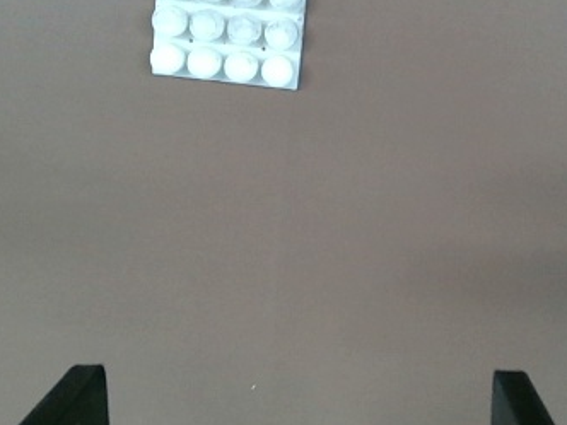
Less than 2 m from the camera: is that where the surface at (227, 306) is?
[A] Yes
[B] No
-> A
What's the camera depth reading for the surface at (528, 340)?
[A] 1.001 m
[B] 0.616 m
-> B
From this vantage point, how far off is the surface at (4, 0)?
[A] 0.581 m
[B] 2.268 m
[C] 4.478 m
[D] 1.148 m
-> A
